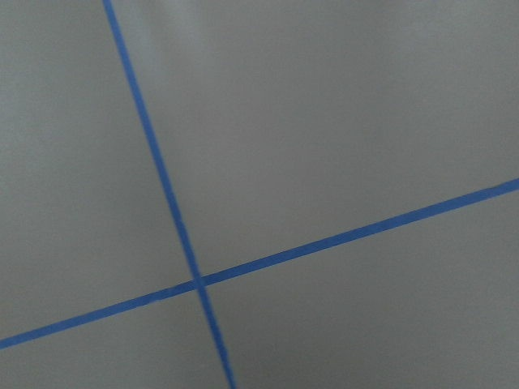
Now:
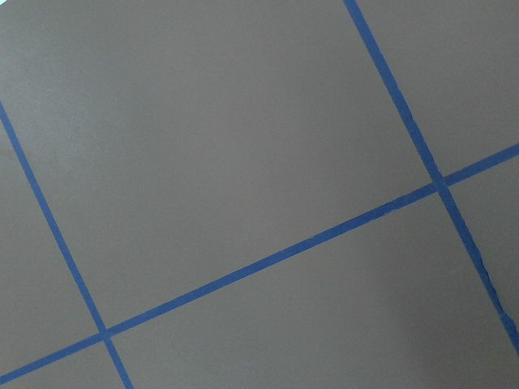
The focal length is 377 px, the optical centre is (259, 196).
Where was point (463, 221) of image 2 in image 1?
[215, 319]
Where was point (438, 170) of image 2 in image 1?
[198, 269]
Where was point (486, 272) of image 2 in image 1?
[231, 370]
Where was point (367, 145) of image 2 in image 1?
[142, 237]
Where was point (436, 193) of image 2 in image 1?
[195, 290]
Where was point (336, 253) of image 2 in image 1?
[104, 334]
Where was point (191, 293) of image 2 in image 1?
out of view
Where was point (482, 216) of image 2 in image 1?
[231, 317]
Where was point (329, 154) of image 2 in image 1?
[109, 240]
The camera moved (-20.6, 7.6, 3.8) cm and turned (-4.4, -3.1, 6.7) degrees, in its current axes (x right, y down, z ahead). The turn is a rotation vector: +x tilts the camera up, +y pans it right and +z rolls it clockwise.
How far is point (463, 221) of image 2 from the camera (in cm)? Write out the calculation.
Same point in image 1: (215, 319)
Lens distortion: small
Corrected for the turn = (215, 319) rotated by (4.4, 3.1, -6.7) degrees = (249, 290)
Parallax in x = 249 - 463 = -214 px
Pixels from centre = 249 - 259 = -10 px
Depth = (focal length × move right - pixels from centre × move ahead) / parallax = (377 × (-20.6) - (-10) × 3.8) / (-214) = (-7766.2 - (-38)) / (-214) = -7728.2 / (-214) = 36.1 cm
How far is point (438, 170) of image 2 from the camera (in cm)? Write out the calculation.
Same point in image 1: (198, 269)
Lens distortion: small
Corrected for the turn = (198, 269) rotated by (4.4, 3.1, -6.7) degrees = (226, 244)
Parallax in x = 226 - 438 = -212 px
Pixels from centre = 226 - 259 = -33 px
Depth = (focal length × move right - pixels from centre × move ahead) / parallax = (377 × (-20.6) - (-33) × 3.8) / (-212) = (-7766.2 - (-125.4)) / (-212) = -7640.8 / (-212) = 36.0 cm
